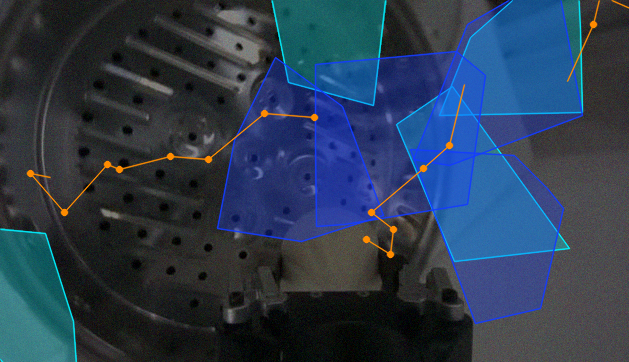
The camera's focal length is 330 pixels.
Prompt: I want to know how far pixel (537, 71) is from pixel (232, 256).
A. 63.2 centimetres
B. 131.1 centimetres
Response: B

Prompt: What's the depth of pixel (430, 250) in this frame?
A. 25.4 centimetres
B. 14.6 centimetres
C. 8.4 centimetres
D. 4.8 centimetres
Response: A

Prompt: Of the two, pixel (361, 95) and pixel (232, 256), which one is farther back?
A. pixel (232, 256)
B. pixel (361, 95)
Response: B

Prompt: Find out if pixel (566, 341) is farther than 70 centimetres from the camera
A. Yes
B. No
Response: B

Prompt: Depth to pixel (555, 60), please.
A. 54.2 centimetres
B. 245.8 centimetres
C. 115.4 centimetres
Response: C

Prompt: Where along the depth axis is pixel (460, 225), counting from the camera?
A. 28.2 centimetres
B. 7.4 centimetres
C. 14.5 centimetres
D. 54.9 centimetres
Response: D

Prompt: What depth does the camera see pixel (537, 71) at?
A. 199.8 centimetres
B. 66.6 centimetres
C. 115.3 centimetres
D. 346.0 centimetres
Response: C

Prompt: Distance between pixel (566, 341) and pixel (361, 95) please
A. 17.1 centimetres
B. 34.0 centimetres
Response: B

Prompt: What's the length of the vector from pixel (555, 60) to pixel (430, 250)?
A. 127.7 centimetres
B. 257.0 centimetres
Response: A

